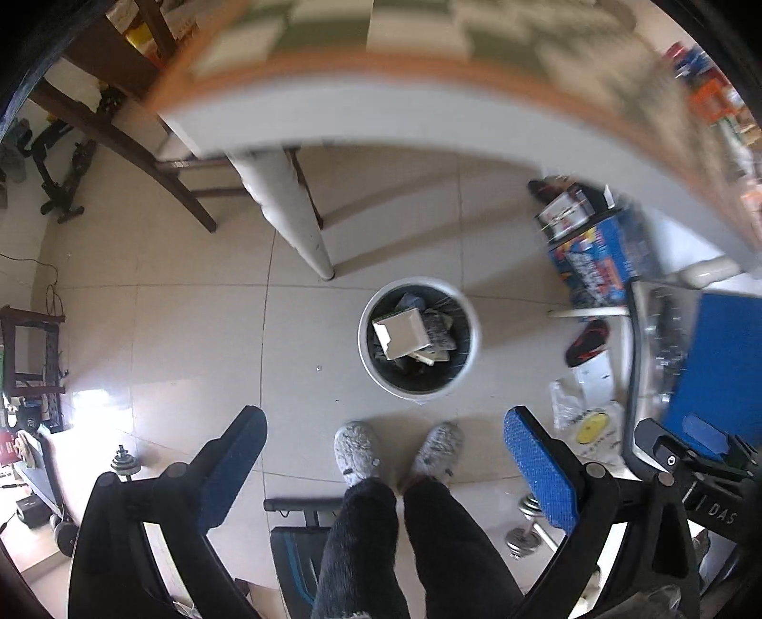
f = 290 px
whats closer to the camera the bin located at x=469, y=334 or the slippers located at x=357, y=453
The bin
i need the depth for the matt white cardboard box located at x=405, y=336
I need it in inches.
21.0 in
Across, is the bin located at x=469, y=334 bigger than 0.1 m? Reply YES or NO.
YES
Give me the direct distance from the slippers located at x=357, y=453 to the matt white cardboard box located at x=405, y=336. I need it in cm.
39.8 cm
